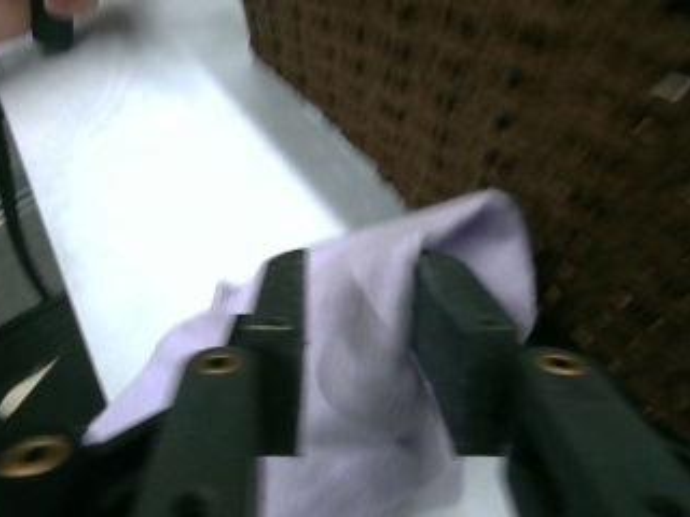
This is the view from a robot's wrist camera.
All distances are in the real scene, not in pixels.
Could you work out the distance between point (199, 128) and point (380, 354)? Tell me briefly.

Straight line: 19.0 centimeters.

Estimate depth: point (387, 91). Tell me briefly.

The depth is 17.5 centimeters.

Is point (111, 37) or point (199, 128) the nearer one? Tell me briefly.

Point (199, 128) is nearer the lens.

Estimate the distance between the camera and point (583, 59). Tell me briefly.

Close to 10.2 centimeters.

What's the distance from my viewpoint to point (261, 214)? Tell me briefly.

Roughly 20.8 centimeters.

Calculate the distance from point (387, 91) to point (583, 59). Tell me briefly.

About 8.3 centimeters, straight-line.

Give me the range from the camera to point (154, 154). Tell me briefly.

It's about 23.9 centimeters away.

Work out how far point (154, 154) is from point (261, 214). Tell me briefly.

7.8 centimeters

